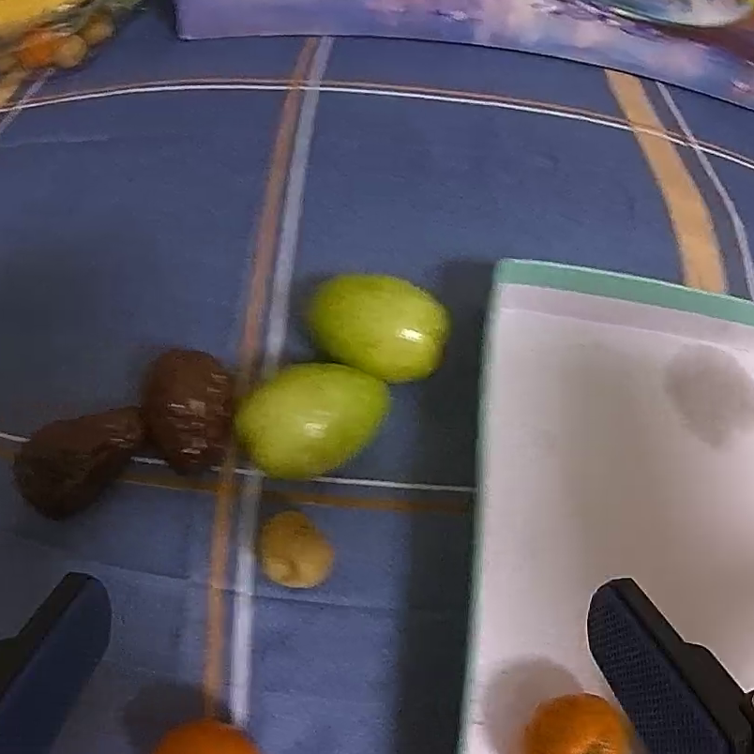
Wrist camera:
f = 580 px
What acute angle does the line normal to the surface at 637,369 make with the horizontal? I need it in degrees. 89°
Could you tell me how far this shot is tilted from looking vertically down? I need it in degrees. 26°
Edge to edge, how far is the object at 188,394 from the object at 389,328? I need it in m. 0.033 metres
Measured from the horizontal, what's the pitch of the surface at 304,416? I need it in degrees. 15°
